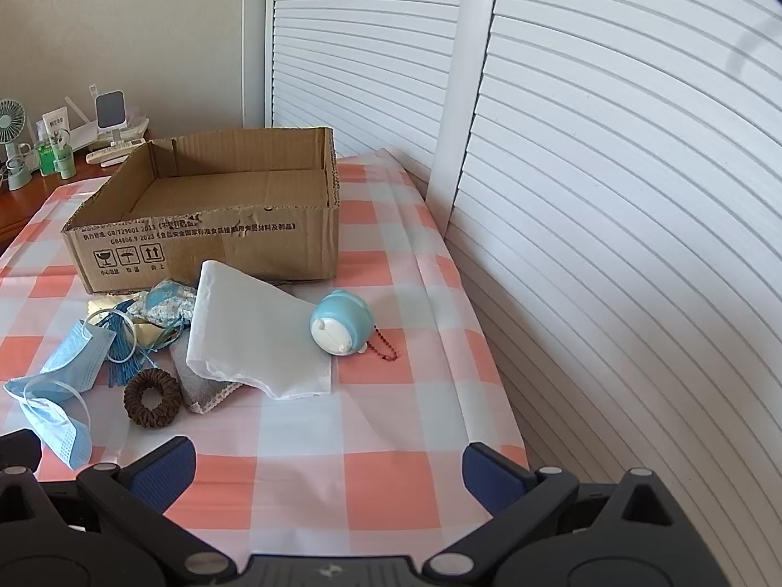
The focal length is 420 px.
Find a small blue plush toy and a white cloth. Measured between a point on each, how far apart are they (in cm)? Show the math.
Small blue plush toy: at (343, 323), depth ≈ 29.1 cm
White cloth: at (249, 333), depth ≈ 29.1 cm
Gap in the image plane ≈ 6.6 cm
Depth gap = 29.1 − 29.1 = 0.0 cm
Total distance = √(gap in the image plane² + depth gap²) = √(6.6² + 0.0²) = 6.6 cm
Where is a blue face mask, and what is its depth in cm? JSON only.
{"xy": [70, 370], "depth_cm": 26.0}
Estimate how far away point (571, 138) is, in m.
0.299
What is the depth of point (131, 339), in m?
0.302
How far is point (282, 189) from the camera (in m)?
0.481
